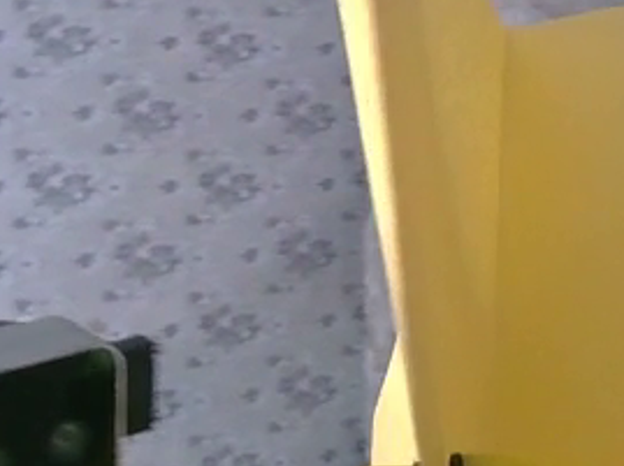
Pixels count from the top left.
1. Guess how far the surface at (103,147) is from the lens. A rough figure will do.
The surface at (103,147) has a depth from the camera of 72 centimeters.
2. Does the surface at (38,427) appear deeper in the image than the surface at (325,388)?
No.
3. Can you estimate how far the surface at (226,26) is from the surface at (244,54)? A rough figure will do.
The estimated distance from the surface at (226,26) to the surface at (244,54) is 3 centimeters.
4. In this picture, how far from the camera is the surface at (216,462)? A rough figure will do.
The surface at (216,462) has a depth from the camera of 75 centimeters.
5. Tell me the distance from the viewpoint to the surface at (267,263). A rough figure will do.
The estimated depth of the surface at (267,263) from the camera is 75 centimeters.
